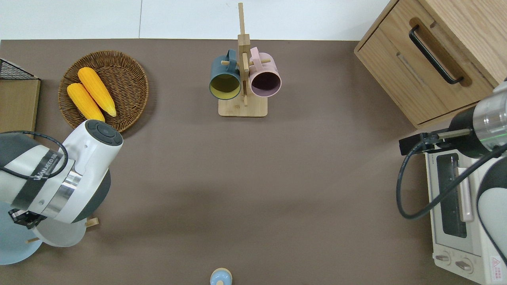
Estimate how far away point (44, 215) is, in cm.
42.4
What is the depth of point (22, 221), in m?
0.566
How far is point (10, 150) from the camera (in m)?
0.385
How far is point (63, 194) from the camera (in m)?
0.416
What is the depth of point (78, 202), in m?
0.427
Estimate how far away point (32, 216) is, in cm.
60.6
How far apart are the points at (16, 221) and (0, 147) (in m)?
0.259
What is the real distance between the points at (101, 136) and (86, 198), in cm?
10.6
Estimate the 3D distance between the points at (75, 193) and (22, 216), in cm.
25.1
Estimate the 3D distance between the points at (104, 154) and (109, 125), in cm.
6.6
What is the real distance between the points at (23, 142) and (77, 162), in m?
0.074
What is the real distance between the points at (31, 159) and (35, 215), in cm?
26.6
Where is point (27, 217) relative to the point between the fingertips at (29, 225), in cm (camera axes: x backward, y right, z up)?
4.3, 3.0, 2.9
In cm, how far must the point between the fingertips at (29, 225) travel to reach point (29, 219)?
6.0
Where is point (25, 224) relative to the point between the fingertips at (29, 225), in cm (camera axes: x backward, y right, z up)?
4.9, 3.2, 1.6
